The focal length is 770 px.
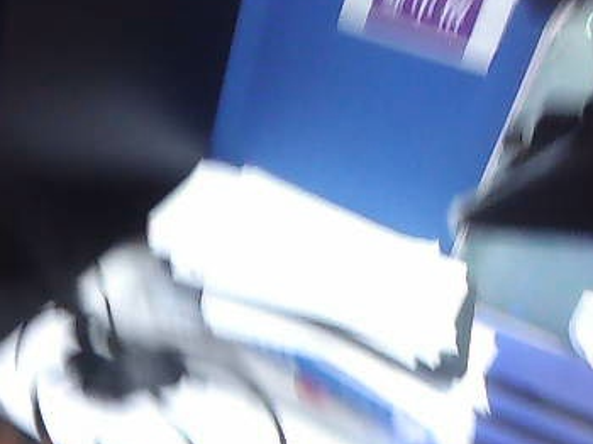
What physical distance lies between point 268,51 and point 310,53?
0.057m

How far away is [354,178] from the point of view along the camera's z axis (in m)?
1.019

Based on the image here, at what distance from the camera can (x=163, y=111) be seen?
920 millimetres

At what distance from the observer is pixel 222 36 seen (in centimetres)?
98.5

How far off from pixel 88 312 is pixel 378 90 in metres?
0.448

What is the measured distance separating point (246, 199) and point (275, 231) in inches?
3.35

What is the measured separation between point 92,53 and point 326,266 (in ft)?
1.119

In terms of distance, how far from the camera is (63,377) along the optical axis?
2.377 ft

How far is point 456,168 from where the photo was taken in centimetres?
97.5

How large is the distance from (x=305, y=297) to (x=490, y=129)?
1.100ft

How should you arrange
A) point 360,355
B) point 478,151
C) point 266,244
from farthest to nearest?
point 478,151 > point 266,244 > point 360,355

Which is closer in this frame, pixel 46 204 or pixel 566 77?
pixel 46 204

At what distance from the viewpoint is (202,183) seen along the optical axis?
99.6 cm

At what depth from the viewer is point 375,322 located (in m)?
0.786

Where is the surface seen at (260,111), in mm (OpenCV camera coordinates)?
(-49, -148, 1033)

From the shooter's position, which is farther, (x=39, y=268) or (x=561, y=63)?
(x=561, y=63)

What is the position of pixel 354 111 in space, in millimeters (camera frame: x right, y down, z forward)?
(75, -142, 994)

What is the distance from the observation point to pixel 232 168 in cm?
106.7

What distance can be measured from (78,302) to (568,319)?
0.598 meters

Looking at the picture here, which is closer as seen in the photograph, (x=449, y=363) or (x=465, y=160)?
(x=449, y=363)

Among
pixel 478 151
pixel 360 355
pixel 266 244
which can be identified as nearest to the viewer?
pixel 360 355

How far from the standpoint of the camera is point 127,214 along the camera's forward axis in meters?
0.946

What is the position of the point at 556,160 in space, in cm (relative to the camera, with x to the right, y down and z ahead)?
(11.3, -2.7, 34.0)
